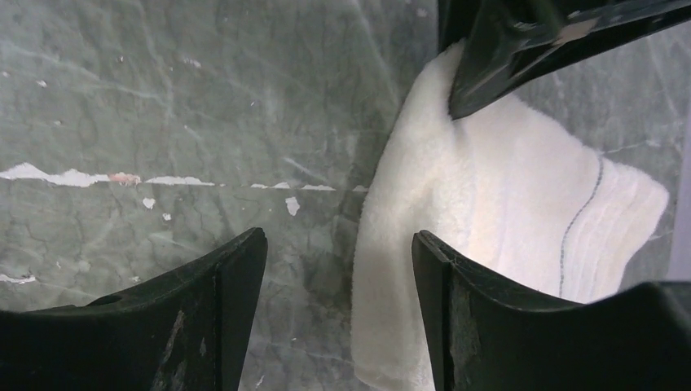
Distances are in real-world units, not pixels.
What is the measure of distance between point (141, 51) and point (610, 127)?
354mm

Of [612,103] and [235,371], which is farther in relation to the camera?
[612,103]

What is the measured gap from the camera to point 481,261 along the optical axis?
0.203 m

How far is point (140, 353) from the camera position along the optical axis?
0.204 feet

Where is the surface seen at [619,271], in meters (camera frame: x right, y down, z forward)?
(0.211, 0.061, 0.275)

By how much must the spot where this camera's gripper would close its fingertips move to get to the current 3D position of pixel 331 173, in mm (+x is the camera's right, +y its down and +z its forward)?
(-5, -29, 29)

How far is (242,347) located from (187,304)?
0.154 feet

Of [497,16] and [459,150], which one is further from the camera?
[459,150]

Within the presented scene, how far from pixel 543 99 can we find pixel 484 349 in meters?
0.243

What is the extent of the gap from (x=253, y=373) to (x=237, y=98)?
12.7cm

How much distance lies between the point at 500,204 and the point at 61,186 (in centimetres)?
21.1

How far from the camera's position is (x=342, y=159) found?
0.180 metres

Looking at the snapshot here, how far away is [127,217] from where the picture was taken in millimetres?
136

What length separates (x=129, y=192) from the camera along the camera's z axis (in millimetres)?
136

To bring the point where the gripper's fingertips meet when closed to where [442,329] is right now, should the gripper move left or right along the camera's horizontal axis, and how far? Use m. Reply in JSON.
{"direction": "right", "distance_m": 0.031}

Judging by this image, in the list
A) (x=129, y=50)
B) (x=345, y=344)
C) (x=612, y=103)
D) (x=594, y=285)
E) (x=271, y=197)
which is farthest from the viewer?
(x=612, y=103)

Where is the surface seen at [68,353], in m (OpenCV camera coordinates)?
(-0.041, 0.023, 0.051)

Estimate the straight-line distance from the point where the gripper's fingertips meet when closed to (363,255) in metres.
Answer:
0.026

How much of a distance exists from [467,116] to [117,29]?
0.158 m

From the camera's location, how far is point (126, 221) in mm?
136

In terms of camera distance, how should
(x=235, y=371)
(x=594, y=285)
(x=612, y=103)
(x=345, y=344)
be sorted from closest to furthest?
(x=235, y=371), (x=345, y=344), (x=594, y=285), (x=612, y=103)

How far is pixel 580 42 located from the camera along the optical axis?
0.453 ft

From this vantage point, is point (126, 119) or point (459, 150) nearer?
point (126, 119)

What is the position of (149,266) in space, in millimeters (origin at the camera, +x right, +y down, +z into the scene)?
(-82, 29, 142)

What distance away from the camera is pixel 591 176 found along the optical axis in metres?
0.248

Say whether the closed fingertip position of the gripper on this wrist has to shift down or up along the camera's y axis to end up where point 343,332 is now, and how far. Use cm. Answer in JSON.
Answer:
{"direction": "down", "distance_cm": 5.6}

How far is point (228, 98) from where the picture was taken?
0.151 m
